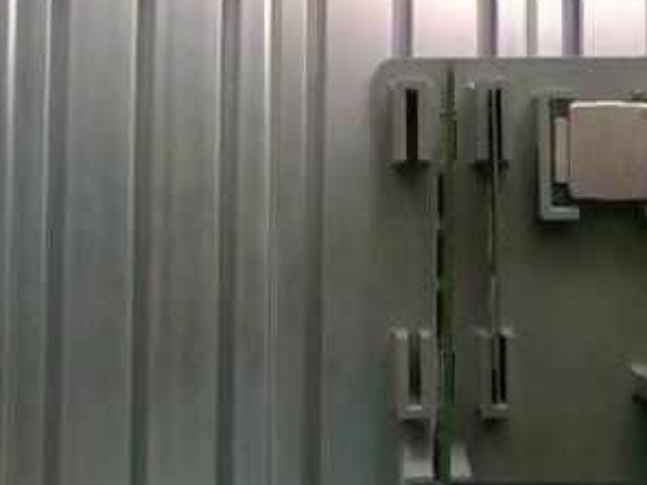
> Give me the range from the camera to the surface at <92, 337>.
Estimated at 0.407 metres.
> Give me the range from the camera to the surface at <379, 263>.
Estimated at 0.394 metres.
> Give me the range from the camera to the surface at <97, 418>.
Estimated at 0.407 metres.
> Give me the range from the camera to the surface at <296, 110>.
Estimated at 0.401 metres.
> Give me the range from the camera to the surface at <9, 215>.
Estimated at 0.410 metres.
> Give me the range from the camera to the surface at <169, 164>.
Estimated at 0.405 metres.
